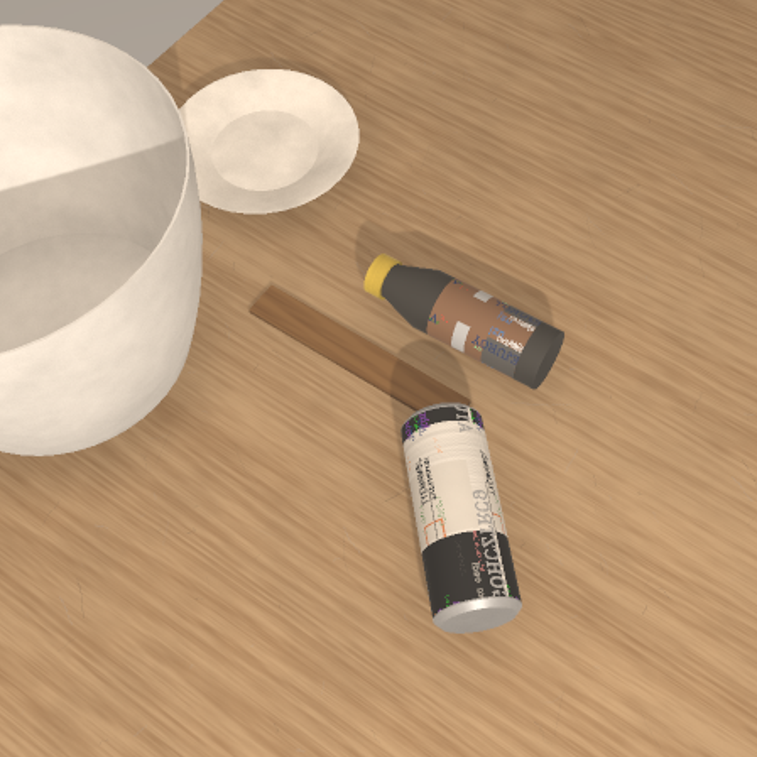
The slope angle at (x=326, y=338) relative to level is 0 deg.
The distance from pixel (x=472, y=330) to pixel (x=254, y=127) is 27 cm.
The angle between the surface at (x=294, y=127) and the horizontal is 1 deg.
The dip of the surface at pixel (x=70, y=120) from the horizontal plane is 80 deg.
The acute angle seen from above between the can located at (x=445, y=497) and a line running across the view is 82 deg.
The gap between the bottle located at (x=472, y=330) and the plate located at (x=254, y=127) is 8 cm.
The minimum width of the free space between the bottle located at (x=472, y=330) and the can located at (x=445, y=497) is 4 cm.
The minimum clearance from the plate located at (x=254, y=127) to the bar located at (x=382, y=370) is 6 cm.
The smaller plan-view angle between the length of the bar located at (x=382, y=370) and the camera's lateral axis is 35 deg.
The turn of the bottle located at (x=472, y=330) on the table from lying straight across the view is 33 deg.
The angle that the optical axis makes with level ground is 60 deg.
